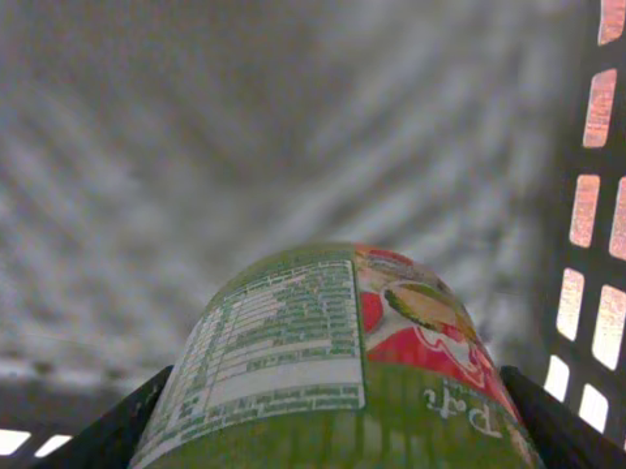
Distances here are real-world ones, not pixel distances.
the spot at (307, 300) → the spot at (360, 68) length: 13.3 cm
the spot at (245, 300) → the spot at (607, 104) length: 13.9 cm
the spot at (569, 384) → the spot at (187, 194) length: 17.4 cm
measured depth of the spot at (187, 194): 19.3 cm
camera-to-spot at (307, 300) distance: 6.8 cm
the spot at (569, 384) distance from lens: 15.0 cm
